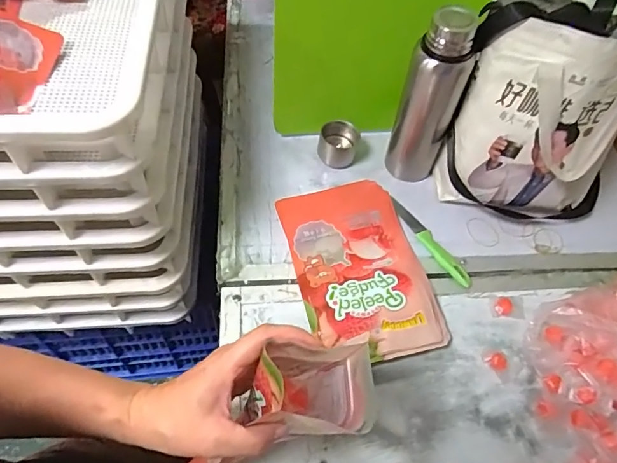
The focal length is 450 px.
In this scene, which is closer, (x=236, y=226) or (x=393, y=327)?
(x=393, y=327)

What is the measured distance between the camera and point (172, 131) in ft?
1.938

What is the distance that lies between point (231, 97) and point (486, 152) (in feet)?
1.438

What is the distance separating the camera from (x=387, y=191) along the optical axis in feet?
2.275

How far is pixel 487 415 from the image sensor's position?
1.706 ft

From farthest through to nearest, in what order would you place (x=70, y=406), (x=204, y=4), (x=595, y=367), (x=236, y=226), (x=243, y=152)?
(x=204, y=4) > (x=243, y=152) > (x=236, y=226) > (x=595, y=367) > (x=70, y=406)

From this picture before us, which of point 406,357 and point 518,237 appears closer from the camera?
point 406,357

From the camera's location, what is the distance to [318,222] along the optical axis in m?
0.642

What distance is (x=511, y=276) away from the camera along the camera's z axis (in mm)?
633

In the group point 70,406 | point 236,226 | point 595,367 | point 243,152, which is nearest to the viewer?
point 70,406

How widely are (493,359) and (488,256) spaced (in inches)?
6.36

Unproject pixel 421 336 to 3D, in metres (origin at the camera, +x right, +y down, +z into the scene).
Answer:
(0.137, 0.127, 0.545)

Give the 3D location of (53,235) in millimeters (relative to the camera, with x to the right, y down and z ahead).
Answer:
(-303, 5, 534)

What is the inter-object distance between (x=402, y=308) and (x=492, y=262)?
7.01 inches

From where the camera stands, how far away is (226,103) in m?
0.779

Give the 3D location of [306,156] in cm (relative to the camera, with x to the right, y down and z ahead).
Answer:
(-0.3, -12.3, 73.2)

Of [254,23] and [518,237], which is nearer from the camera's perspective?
[518,237]

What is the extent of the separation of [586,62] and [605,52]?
1.8 cm

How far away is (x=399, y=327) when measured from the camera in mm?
548

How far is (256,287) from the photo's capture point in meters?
0.598

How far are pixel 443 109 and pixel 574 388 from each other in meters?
0.384

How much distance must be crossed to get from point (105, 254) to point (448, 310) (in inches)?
18.05

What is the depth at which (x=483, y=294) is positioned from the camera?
0.614 metres
